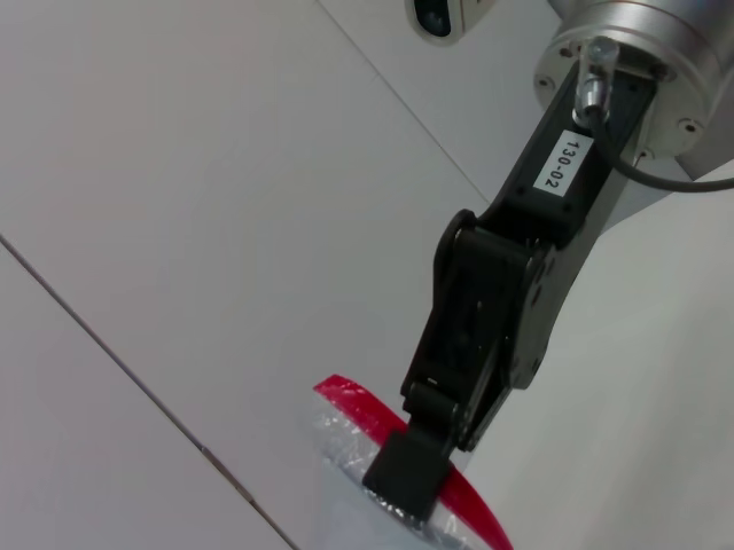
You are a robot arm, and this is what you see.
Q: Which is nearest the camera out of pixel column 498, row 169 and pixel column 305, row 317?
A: pixel column 305, row 317
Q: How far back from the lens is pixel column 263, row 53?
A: Roughly 512 mm.
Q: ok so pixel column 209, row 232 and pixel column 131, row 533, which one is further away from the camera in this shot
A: Probably pixel column 209, row 232.
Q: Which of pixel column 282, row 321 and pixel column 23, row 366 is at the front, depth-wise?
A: Pixel column 23, row 366 is the nearer one.
